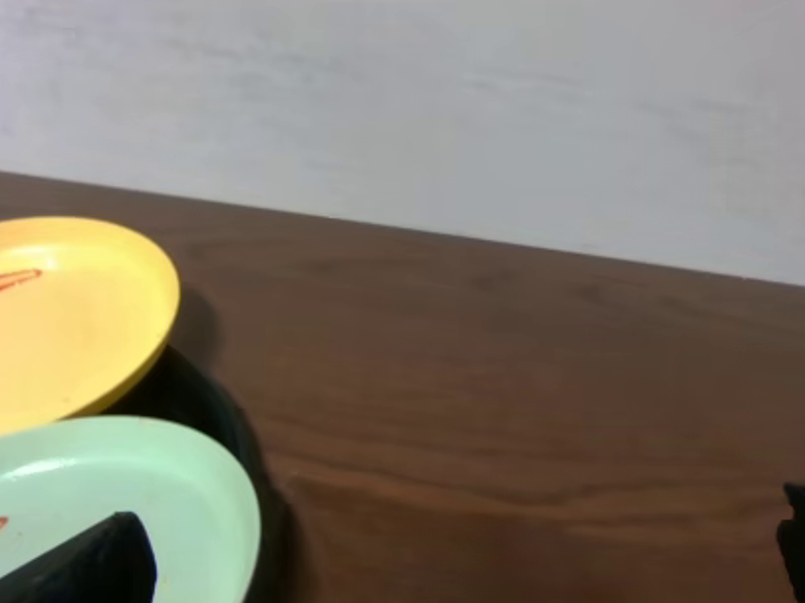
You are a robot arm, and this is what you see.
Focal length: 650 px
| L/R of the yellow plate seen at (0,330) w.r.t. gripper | Left |
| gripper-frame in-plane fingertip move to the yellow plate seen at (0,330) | Left: 25.7 centimetres, down: 8.5 centimetres |
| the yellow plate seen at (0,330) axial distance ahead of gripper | 25.4 centimetres |
